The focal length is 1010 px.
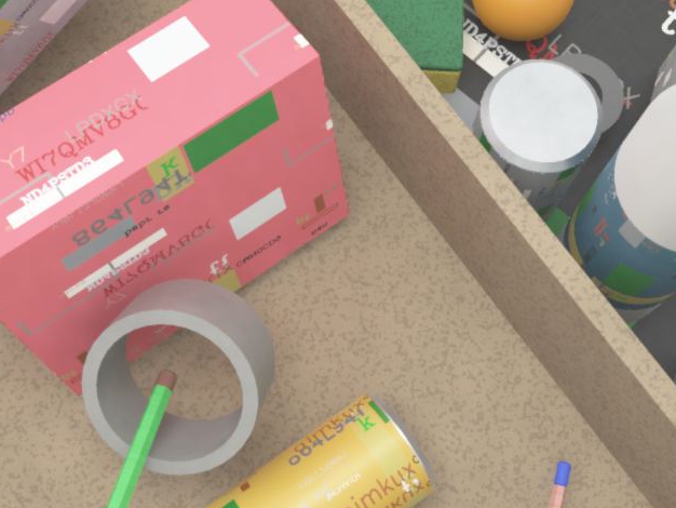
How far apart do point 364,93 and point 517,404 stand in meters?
0.21

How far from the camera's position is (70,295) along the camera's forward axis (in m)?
0.51

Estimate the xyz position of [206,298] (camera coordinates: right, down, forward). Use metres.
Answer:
(-0.067, 0.023, 0.522)

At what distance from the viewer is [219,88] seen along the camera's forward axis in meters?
0.49

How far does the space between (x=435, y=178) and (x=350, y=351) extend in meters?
0.12

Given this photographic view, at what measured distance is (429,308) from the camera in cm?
62.8

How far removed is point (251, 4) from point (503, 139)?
5.81 inches

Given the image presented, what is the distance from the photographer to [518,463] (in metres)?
0.60

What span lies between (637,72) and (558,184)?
0.17 meters

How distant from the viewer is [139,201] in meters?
0.49

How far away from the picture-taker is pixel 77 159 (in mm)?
477

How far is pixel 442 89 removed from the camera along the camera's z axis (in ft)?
2.19

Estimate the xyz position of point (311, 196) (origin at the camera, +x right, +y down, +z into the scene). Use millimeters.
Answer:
(-15, -33, 586)

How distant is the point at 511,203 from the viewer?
1.721 feet

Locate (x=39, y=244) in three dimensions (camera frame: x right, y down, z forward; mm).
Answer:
(-137, -4, 468)

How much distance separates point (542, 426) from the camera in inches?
23.92

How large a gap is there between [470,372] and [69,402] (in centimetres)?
24.2
